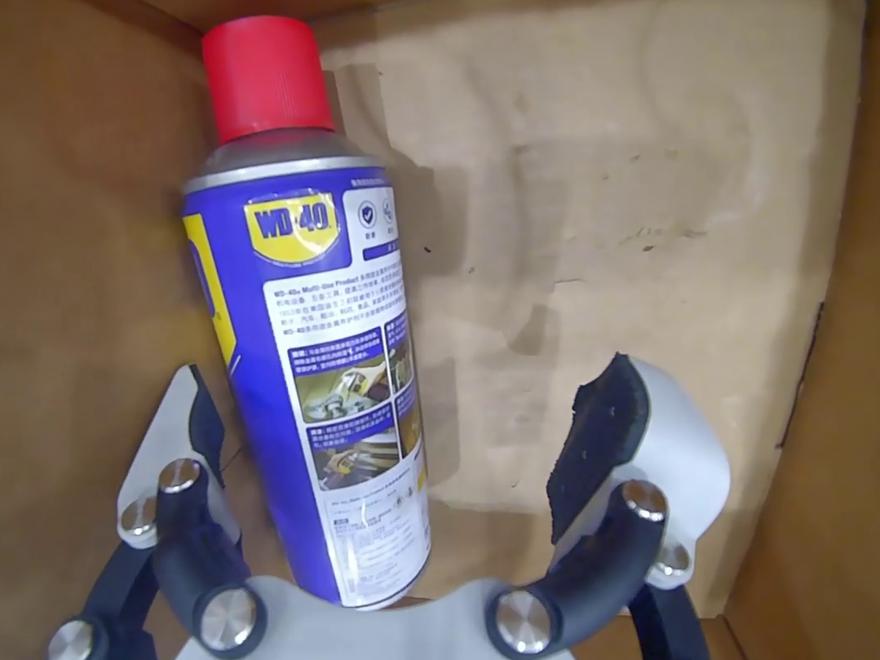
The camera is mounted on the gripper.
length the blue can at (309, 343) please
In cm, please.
It measures roughly 18.9 centimetres.

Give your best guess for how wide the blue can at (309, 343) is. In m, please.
roughly 0.058 metres

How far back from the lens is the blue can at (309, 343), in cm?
Looks like 10.5 centimetres.

